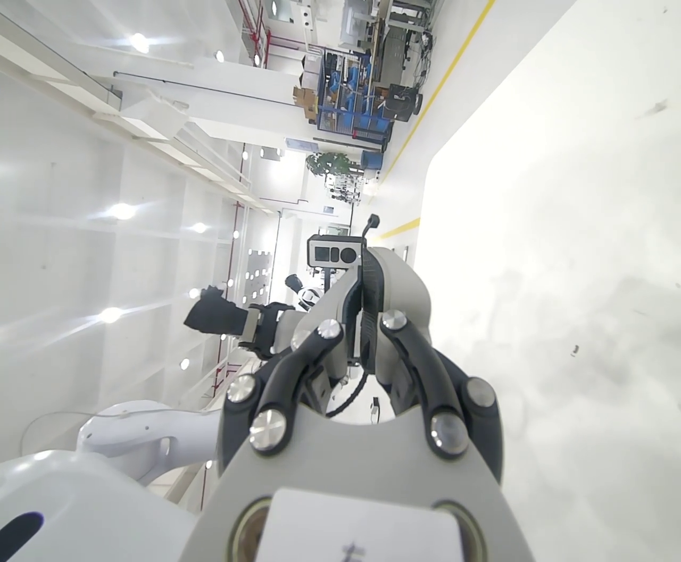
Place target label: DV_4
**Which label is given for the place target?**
DV_4

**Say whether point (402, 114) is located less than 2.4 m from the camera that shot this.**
Nope

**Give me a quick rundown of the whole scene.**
The view is turned sideways, with a gripper in the foreground and parts of a white robot at lower left. A plain white surface with a few small marks fills the right side. Behind are a white ceiling with lights, a yellow floor line, a plant and a cart loaded with blue items and cardboard.

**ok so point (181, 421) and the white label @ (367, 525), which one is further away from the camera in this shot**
Point (181, 421) is deeper.

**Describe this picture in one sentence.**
A wrist camera looks along a grey and black robot gripper, with a white surface on the right and a large, bright indoor space behind it.

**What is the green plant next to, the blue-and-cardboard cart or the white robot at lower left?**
The blue-and-cardboard cart

